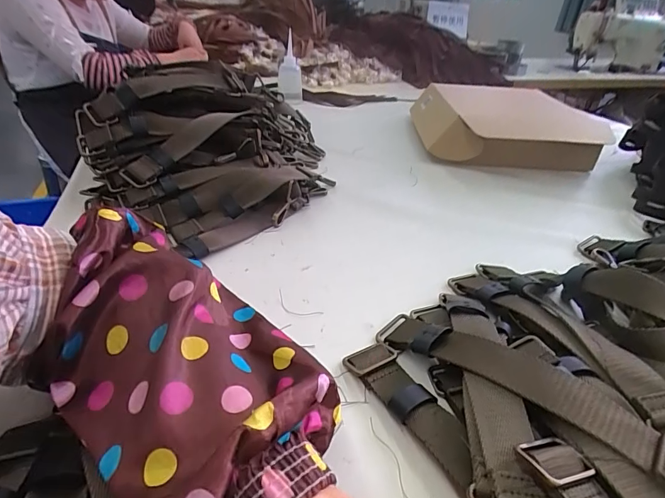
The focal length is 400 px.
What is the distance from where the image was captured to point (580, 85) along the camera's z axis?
63.61 inches

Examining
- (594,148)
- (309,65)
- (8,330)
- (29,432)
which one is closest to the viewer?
(8,330)

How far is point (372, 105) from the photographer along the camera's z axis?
43.00 inches

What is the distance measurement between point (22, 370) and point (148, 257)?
0.113 m

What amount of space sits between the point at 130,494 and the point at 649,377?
0.345 metres

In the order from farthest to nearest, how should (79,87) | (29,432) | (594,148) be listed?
(79,87) > (594,148) > (29,432)

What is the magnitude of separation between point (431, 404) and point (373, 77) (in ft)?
3.811

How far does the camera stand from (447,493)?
261 mm

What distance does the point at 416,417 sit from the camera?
288mm

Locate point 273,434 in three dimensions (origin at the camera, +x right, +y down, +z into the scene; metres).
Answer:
(-0.028, 0.089, 0.193)

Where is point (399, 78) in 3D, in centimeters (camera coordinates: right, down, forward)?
(22.3, -56.5, 132.2)

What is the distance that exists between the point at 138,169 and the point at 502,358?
1.557 feet

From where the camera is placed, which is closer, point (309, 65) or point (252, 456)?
point (252, 456)

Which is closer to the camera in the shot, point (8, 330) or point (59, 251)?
point (8, 330)

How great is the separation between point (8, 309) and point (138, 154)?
35.8 centimetres

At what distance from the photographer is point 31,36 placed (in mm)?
1098

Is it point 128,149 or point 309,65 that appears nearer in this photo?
point 128,149

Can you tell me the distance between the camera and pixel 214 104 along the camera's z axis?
59.0 cm

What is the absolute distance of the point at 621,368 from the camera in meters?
0.301

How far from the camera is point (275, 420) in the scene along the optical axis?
196 millimetres

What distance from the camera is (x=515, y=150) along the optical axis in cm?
67.7

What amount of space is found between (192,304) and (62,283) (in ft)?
0.273

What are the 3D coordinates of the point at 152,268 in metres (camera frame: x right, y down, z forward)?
(-0.121, 0.013, 0.271)
